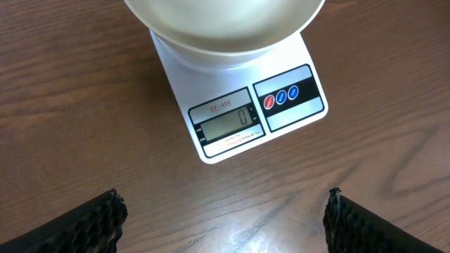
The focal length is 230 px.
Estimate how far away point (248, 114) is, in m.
0.240
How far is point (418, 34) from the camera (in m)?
0.285
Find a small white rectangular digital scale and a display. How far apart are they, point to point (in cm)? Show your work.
Small white rectangular digital scale: at (246, 104), depth ≈ 24.0 cm
Display: at (235, 120), depth ≈ 23.8 cm
Offset across the image ≈ 2.1 cm
Depth offset = 24.0 − 23.8 = 0.2 cm
Straight-line distance = √(offset across the image² + depth offset²) = √(2.1² + 0.2²) = 2.1 cm
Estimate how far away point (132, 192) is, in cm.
24.1
